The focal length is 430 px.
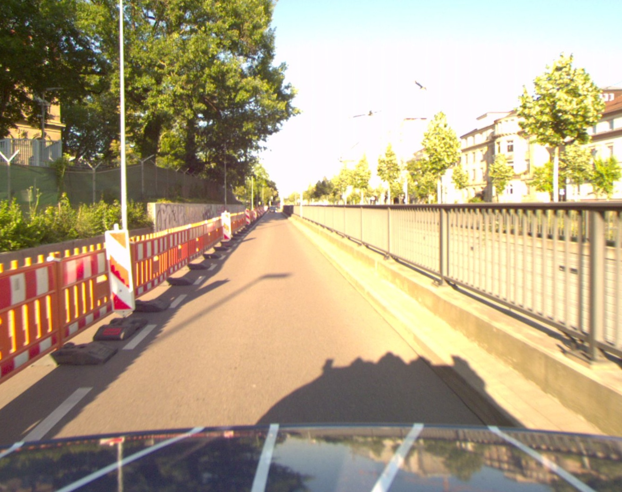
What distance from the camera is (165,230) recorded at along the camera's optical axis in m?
18.3

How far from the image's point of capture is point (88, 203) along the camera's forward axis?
50.7 ft

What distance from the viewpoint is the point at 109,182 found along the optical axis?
17062 mm

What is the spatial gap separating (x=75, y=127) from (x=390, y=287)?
69.2 meters

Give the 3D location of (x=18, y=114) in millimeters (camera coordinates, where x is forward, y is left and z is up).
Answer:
(30512, 22842, 10163)

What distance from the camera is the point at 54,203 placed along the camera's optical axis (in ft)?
43.7

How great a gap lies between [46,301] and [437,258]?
4354 millimetres

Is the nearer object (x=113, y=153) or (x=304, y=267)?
(x=304, y=267)

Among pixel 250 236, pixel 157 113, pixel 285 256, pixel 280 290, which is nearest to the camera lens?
pixel 280 290

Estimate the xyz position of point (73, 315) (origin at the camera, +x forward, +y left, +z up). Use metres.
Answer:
(4.68, 2.72, -0.79)

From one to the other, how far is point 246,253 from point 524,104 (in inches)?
389

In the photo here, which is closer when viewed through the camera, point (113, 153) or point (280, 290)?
point (280, 290)

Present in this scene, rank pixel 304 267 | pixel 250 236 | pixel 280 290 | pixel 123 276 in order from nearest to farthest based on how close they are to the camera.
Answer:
1. pixel 123 276
2. pixel 280 290
3. pixel 304 267
4. pixel 250 236

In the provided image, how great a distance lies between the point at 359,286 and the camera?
785 cm

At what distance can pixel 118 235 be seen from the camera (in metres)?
13.3

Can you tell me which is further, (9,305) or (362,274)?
(362,274)

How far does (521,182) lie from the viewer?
75.0 metres

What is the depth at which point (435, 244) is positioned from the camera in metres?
5.52

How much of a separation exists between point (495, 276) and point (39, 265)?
8.81m

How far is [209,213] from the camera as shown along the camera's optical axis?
3052 cm

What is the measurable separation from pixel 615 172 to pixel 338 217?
1856 inches

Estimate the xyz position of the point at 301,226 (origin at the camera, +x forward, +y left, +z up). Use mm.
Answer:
(27014, 715, 1277)

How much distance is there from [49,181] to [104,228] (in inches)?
104
